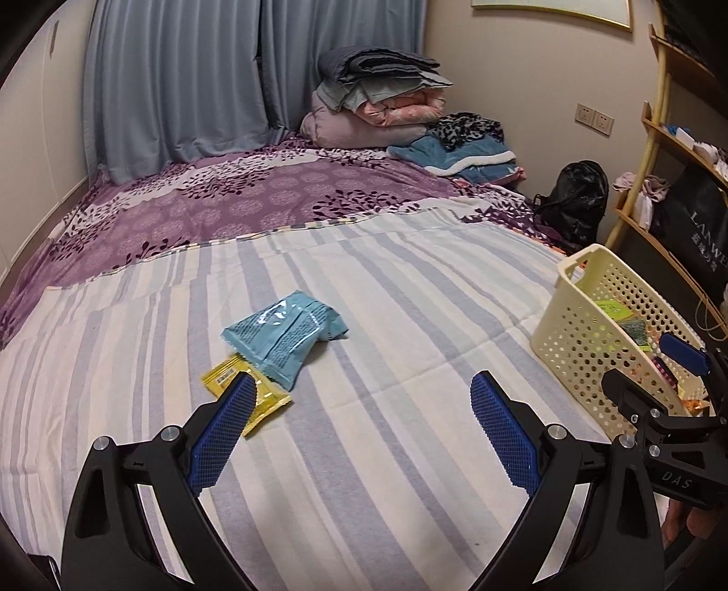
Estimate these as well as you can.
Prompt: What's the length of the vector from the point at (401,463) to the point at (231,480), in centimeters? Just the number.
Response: 13.4

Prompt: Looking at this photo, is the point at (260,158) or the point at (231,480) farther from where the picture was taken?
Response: point at (260,158)

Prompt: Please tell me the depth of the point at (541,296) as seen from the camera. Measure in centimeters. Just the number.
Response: 34.9

